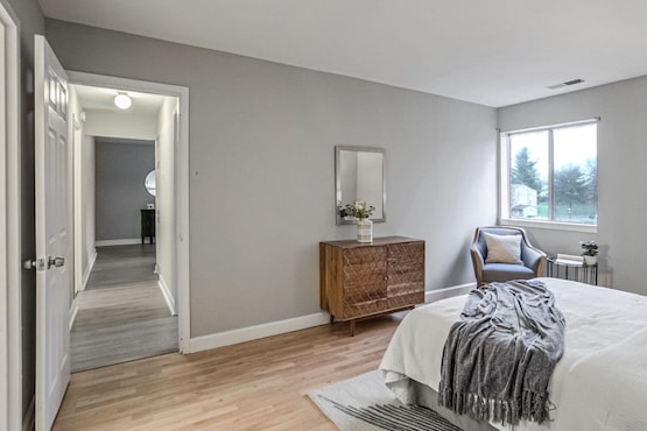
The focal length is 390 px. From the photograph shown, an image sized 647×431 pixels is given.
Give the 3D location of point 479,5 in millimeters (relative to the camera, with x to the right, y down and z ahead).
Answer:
(1000, -1345, 2415)

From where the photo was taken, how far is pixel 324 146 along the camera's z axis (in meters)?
3.86

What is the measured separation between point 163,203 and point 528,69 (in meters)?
4.53

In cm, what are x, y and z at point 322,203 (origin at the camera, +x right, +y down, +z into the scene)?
(-1, -12, 388)

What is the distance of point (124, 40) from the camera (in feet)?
9.76

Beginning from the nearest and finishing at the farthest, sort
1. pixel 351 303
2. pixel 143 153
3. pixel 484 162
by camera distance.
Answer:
pixel 351 303 < pixel 484 162 < pixel 143 153

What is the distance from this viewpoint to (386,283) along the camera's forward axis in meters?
3.79

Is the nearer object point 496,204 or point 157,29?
point 157,29

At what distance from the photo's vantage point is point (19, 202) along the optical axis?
1919 mm

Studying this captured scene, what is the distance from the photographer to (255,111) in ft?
11.4

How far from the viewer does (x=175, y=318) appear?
4.15 meters

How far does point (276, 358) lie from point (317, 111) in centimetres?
230

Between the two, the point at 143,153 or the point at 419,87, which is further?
the point at 143,153

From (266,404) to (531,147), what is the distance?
4468mm

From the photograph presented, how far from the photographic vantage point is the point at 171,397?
258cm

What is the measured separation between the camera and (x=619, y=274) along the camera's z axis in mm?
3983

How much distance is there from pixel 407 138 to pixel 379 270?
65.2 inches

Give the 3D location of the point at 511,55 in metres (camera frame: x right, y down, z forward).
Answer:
(1.63, -1.39, 3.27)

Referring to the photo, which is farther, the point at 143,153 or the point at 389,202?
the point at 143,153

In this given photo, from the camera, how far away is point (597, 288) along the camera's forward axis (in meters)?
2.76

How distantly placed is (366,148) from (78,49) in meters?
2.60

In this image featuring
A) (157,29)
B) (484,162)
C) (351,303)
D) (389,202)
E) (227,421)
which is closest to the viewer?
(227,421)

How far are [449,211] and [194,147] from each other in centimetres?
313
